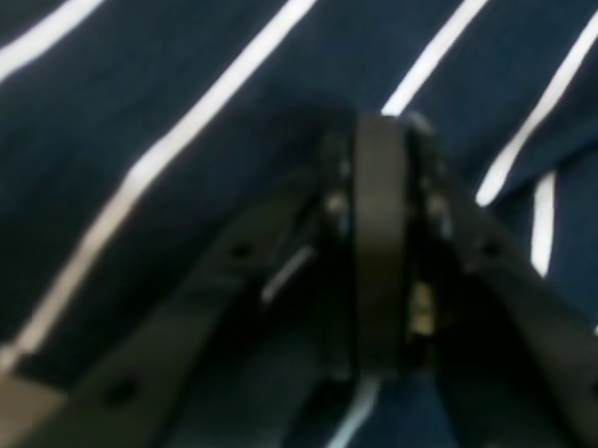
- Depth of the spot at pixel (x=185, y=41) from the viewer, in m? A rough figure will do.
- It's roughly 0.12 meters from the lens.
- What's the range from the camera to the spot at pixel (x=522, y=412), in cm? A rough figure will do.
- Somewhere near 7 centimeters.
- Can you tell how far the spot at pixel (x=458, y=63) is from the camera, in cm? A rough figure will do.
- Close to 13 centimeters.
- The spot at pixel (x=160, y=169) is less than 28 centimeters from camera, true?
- yes
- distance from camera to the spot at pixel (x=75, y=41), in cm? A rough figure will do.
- The camera is 12 centimeters from the spot at pixel (x=75, y=41).
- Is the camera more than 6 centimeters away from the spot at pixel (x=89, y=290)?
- yes
